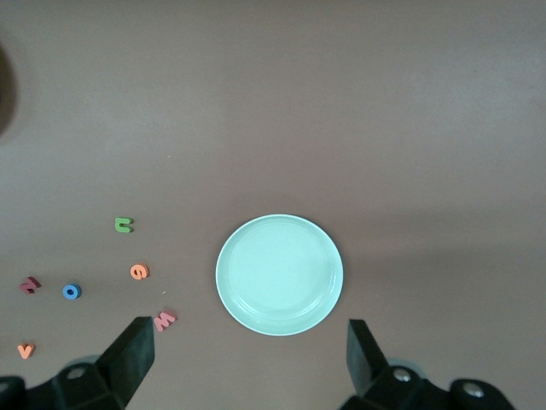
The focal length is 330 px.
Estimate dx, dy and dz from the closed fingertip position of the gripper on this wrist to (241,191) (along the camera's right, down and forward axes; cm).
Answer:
(-4.1, -8.3, 35.7)

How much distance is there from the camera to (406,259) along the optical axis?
1.747ft

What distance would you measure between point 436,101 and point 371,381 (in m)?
0.488

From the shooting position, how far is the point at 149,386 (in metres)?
0.577

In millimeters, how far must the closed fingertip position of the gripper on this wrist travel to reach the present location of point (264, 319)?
400

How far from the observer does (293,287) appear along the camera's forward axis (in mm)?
540

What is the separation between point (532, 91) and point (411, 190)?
228mm

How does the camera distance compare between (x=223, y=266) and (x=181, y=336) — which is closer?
(x=223, y=266)

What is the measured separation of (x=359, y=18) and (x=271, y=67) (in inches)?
5.75

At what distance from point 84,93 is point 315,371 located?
0.587 metres

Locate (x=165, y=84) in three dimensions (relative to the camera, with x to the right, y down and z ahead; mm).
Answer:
(-167, -185, 497)

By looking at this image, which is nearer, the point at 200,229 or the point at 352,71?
the point at 352,71

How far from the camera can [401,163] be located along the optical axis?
1.672 ft

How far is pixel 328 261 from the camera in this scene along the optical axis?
52.6 cm

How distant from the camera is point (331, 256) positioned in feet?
1.706

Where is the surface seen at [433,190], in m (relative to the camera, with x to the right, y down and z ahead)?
(0.249, -0.024, 0.515)

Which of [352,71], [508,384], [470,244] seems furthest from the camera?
[508,384]

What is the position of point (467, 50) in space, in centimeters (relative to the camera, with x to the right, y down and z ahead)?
(28.5, -23.0, 48.3)

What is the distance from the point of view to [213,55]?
0.490 metres

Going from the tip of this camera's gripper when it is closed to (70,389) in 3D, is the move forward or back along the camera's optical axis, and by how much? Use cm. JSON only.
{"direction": "back", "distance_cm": 6.6}

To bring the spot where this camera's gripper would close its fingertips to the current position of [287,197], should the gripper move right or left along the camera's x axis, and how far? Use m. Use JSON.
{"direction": "right", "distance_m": 0.030}

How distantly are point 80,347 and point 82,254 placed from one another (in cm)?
16.7

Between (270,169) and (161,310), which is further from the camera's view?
(161,310)

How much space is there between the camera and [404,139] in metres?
0.504

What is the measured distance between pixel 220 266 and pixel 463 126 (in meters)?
0.431

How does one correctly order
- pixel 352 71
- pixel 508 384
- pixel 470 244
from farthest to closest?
pixel 508 384
pixel 470 244
pixel 352 71

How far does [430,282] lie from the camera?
1.765 feet
